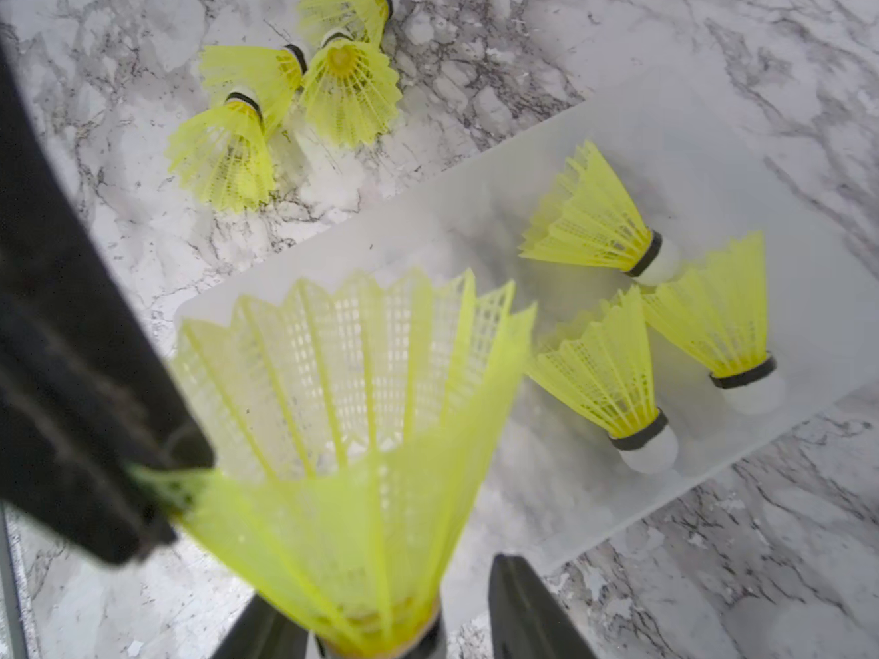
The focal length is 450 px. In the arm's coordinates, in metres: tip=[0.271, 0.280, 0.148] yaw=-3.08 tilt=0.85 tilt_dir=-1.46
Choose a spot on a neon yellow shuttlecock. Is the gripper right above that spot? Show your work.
Neon yellow shuttlecock: at (347, 7)
Spot straight below the gripper: (406, 554)
Error right in the picture: about -0.037 m
Error up in the picture: about 0.301 m
Picture right, in the arm's axes = (cos(yaw), sin(yaw)) = (cos(-3.08), sin(-3.08)) = (-0.998, -0.062)
Picture up, in the arm's axes = (-sin(yaw), cos(yaw)) = (0.062, -0.998)
Move = error right * picture right + error up * picture up = -0.037 * (-0.998, -0.062) + 0.301 * (0.062, -0.998) = (0.056, -0.298) m
Target = tip + move = (0.271, 0.280) + (0.056, -0.298) = (0.327, -0.018) m
Distance to move = sqrt(0.056^2 + (-0.298)^2) = 0.303 m
Lined up (within 0.02 m)? 0.303 >= 0.02, so no
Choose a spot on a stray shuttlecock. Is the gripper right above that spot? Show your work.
Stray shuttlecock: at (591, 365)
Spot straight below the gripper: (406, 554)
Error right in the picture: about 0.082 m
Error up in the picture: about 0.074 m
Picture right, in the arm's axes = (cos(yaw), sin(yaw)) = (cos(-3.08), sin(-3.08)) = (-0.998, -0.062)
Picture up, in the arm's axes = (-sin(yaw), cos(yaw)) = (0.062, -0.998)
Move = error right * picture right + error up * picture up = 0.082 * (-0.998, -0.062) + 0.074 * (0.062, -0.998) = (-0.077, -0.079) m
Target = tip + move = (0.271, 0.280) + (-0.077, -0.079) = (0.194, 0.201) m
Distance to move = sqrt((-0.077)^2 + (-0.079)^2) = 0.110 m
Lined up (within 0.02 m)? 0.110 >= 0.02, so no
